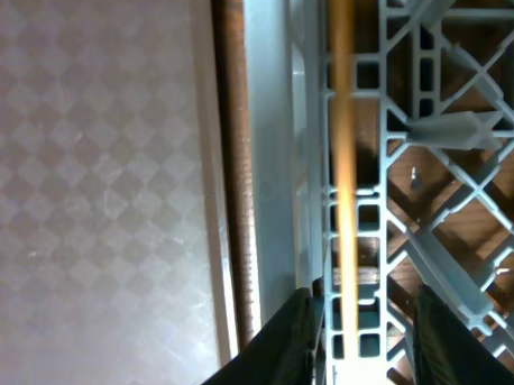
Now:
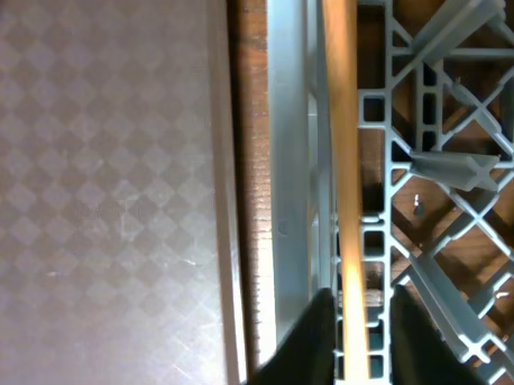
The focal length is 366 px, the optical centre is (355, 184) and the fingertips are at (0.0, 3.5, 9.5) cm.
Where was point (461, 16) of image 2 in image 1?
out of view
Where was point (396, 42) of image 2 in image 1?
[391, 1]
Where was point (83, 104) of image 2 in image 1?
[58, 73]
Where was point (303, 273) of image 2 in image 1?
[290, 248]
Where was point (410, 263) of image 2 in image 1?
[407, 238]
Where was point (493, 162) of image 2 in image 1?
[495, 118]
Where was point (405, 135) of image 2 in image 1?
[401, 103]
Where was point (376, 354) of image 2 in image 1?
[372, 332]
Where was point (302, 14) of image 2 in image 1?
out of view
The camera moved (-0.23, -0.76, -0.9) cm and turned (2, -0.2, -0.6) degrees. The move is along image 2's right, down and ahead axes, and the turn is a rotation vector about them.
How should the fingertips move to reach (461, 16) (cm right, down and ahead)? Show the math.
Match in image 1: out of view, so can't triangulate
Depth by eye ~ 11.1 cm
Right of the camera = (x - centre x) * depth / focal length = (461 - 355) * 11.1 / 366 = 3.2 cm
Down from the camera = (y - centre y) * depth / focal length = (16 - 184) * 11.1 / 366 = -5.1 cm
From the fingertips = (right, down, depth) - fingertips = (3.2, -5.1, 11.1) - (0.0, 3.5, 9.5) = (3.2, -8.6, 1.6) cm
Is that point where the fingertips would close? no
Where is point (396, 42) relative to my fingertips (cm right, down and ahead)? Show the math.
Match in image 1: (391, 1)
Lens distortion: small
Corrected for the turn = (391, 1) rotated by (-2, 0.2, 0.6) degrees = (394, 17)
Shift in y = 17 - 42 = -25 px
Pixels from centre = 17 - 184 = -167 px
Depth = (focal length * move down - pixels from centre * move ahead) / shift = (366 * (-0.76) - (-167) * (-0.9)) / (-25) = (-278.16 - 150.3) / (-25) = -428.46 / (-25) = 17.1 cm
Right of the camera = (x - centre x) * depth / focal length = (396 - 355) * 17.1 / 366 = 1.9 cm
Down from the camera = (y - centre y) * depth / focal length = (42 - 184) * 17.1 / 366 = -6.6 cm
From the fingertips = (right, down, depth) - fingertips = (1.9, -6.6, 17.1) - (0.0, 3.5, 9.5) = (1.9, -10.1, 7.6) cm
Is that point where the fingertips would close? no
